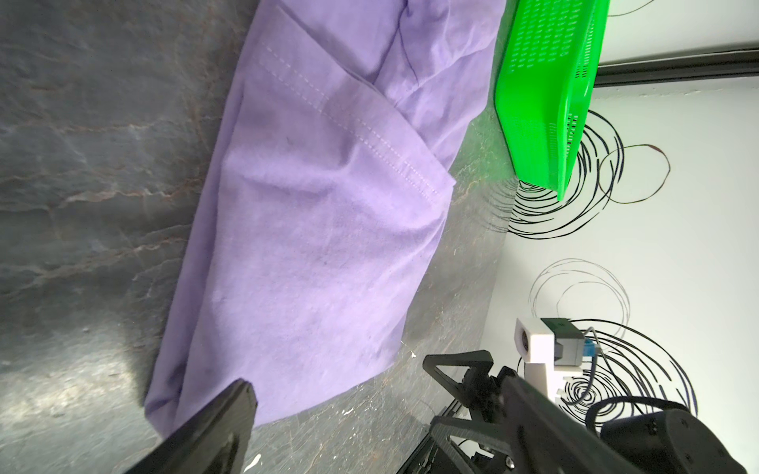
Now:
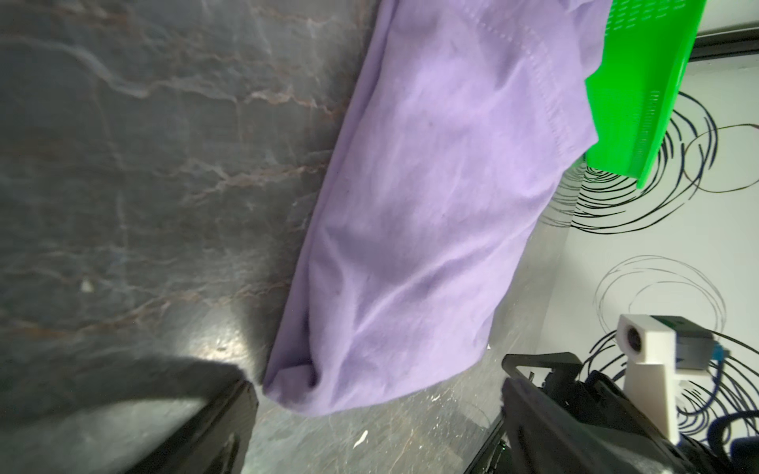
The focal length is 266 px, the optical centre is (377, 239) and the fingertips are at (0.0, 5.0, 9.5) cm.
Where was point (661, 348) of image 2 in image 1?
[542, 349]
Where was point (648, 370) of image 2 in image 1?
[533, 368]
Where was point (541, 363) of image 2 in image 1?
[456, 362]
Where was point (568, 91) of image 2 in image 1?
[415, 156]
